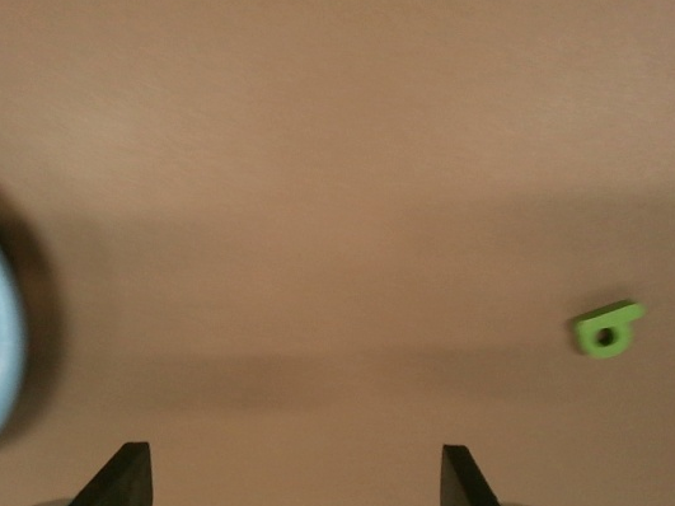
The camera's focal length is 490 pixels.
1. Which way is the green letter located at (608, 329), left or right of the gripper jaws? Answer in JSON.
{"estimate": "right"}
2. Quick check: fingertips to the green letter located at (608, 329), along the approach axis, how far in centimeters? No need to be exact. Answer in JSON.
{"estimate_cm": 10}
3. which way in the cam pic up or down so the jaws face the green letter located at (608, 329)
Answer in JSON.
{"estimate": "up"}
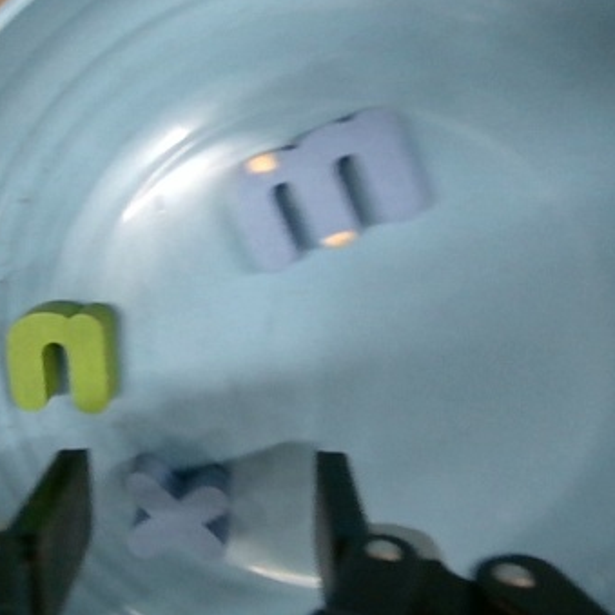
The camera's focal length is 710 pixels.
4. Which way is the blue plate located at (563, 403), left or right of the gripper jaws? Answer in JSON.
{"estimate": "right"}
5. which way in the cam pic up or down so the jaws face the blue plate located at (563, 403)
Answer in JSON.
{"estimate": "up"}
